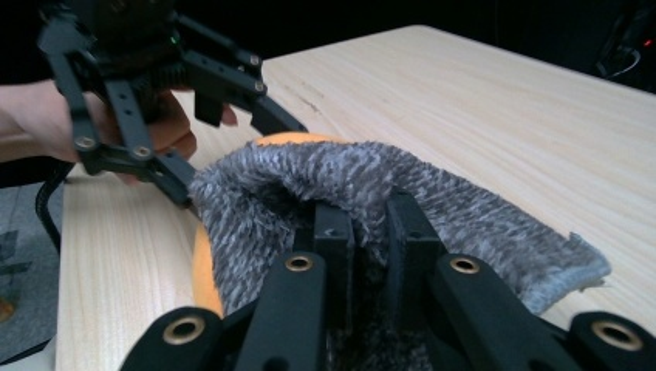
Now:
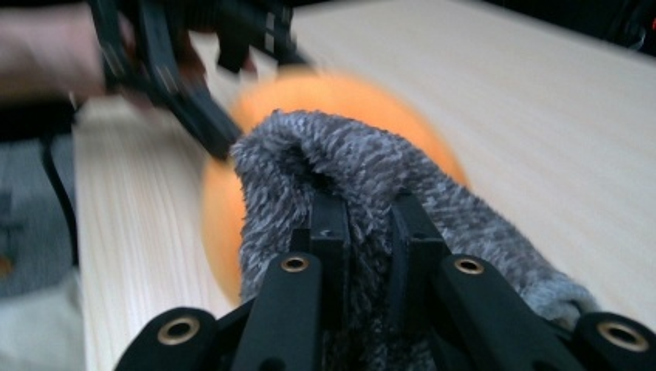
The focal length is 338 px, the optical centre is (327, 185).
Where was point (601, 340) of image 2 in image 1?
on the gripper
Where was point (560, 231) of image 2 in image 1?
hidden
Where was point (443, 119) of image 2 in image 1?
[431, 158]
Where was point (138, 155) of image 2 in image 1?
[125, 207]
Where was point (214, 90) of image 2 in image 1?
[204, 136]
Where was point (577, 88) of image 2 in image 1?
[567, 120]
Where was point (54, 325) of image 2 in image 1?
out of view
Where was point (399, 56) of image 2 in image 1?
[388, 94]
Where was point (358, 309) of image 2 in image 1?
moved
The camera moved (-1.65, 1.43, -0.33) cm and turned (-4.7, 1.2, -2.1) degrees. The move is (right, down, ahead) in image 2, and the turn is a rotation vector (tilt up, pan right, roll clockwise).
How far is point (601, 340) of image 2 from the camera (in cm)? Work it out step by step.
Same point in image 1: it moves with the camera, so can't triangulate
Estimated depth ≈ 5.1 cm
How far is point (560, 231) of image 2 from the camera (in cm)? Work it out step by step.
Same point in image 1: hidden, so can't triangulate
Estimated depth ≈ 21.6 cm
